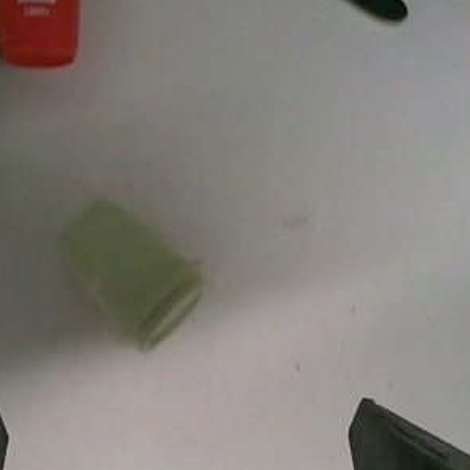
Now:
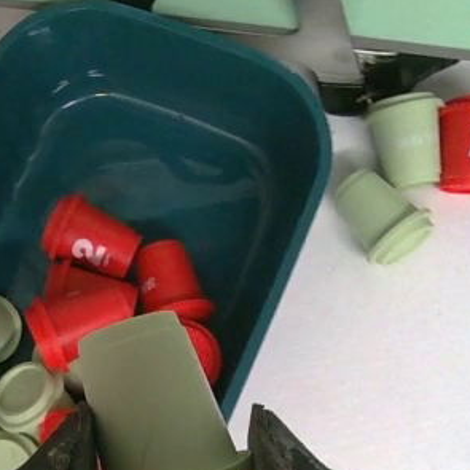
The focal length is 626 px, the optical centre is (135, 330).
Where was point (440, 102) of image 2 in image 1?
out of view
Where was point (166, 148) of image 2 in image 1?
out of view
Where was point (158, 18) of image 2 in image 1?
out of view
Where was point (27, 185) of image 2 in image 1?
out of view
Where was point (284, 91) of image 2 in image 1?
out of view
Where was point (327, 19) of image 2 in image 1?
out of view
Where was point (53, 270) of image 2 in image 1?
out of view
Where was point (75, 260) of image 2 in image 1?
out of view
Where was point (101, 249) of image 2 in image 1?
out of view
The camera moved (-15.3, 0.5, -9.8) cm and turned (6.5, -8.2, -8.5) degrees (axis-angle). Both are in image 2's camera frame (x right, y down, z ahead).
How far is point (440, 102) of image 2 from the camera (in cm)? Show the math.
In image 1: out of view, so can't triangulate
Depth by eye ≈ 29.8 cm
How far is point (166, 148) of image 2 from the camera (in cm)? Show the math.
In image 1: out of view, so can't triangulate
Depth by eye ≈ 33.0 cm
